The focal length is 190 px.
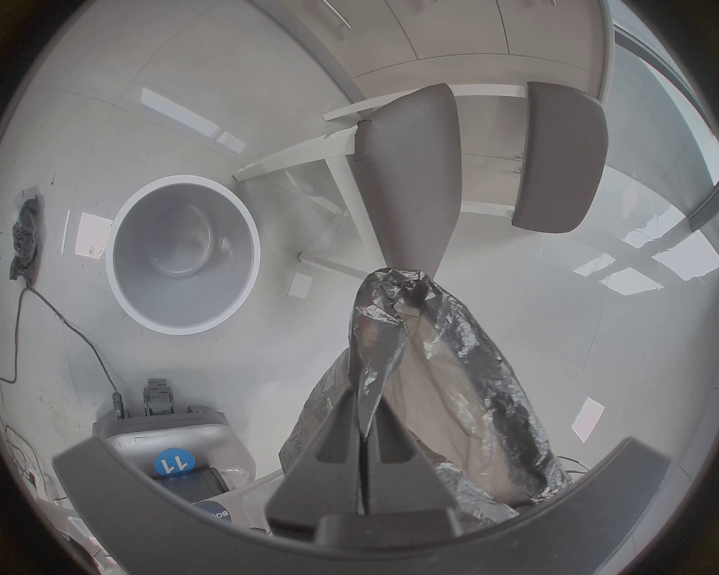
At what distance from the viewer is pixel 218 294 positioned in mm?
317

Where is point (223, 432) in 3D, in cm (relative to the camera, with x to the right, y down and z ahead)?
(-34.9, 37.5, 35.7)

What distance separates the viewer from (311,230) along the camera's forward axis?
2.209 feet

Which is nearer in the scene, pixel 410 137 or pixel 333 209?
pixel 410 137

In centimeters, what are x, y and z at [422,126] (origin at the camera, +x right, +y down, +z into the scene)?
(8.6, -21.6, 20.6)

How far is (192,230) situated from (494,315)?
1161mm

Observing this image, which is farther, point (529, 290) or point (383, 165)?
point (529, 290)

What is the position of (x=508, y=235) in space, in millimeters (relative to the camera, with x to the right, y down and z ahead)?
(744, -257, 798)

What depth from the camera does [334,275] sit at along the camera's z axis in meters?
0.858

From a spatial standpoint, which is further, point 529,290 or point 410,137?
point 529,290

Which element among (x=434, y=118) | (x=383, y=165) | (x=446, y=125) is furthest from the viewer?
(x=446, y=125)

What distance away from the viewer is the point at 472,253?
0.894 metres

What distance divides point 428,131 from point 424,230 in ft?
0.498

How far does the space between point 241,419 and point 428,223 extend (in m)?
0.985

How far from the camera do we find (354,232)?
0.862 metres

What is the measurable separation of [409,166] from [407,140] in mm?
31

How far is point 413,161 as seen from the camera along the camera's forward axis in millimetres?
211

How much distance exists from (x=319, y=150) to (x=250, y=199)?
35.9 cm

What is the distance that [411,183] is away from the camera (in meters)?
0.222

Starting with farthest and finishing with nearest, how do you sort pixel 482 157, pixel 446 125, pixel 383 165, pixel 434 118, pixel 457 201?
pixel 482 157, pixel 457 201, pixel 446 125, pixel 434 118, pixel 383 165

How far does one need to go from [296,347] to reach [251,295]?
34.2cm

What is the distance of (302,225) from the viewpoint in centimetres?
63.5

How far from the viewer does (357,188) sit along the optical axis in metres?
0.240
